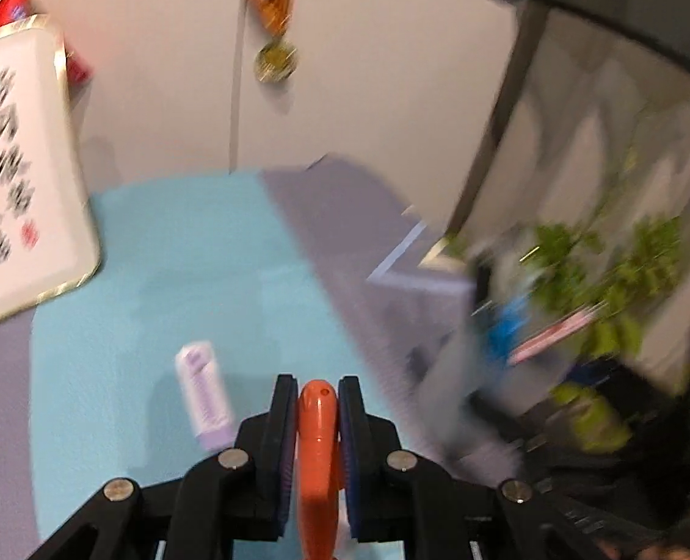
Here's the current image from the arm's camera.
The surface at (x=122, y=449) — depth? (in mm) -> 188
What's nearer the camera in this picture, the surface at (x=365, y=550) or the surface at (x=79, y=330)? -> surface at (x=365, y=550)
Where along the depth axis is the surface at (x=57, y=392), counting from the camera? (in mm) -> 198
